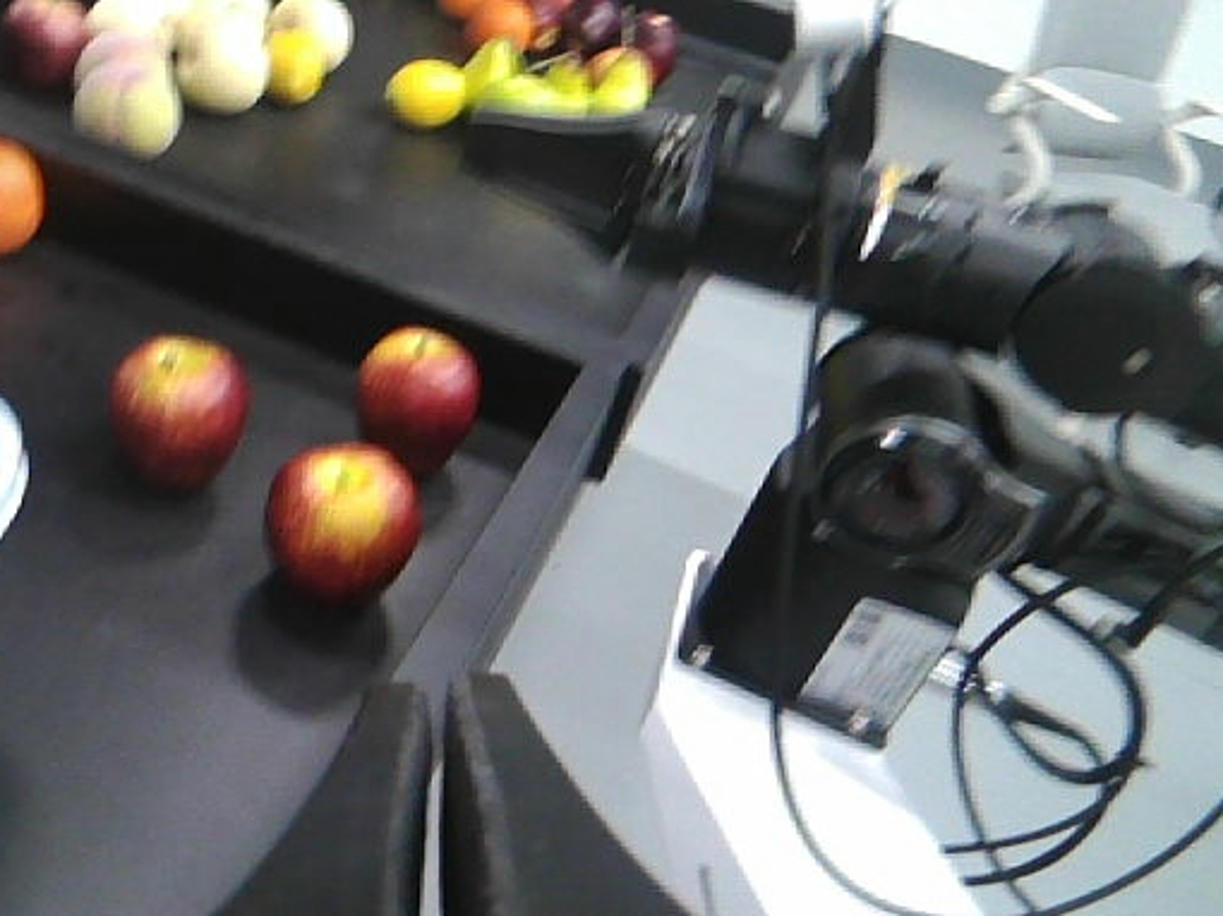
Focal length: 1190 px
Question: Moving the smooth yellow round fruit seen at (425, 92) which way, left or right, would make it less off-centre in the picture?
A: left B: right
Answer: B

Question: Would a gripper entering from the left border of the photo reach the smooth yellow round fruit seen at (425, 92) sooner than one entering from the right border?
A: no B: yes
Answer: B

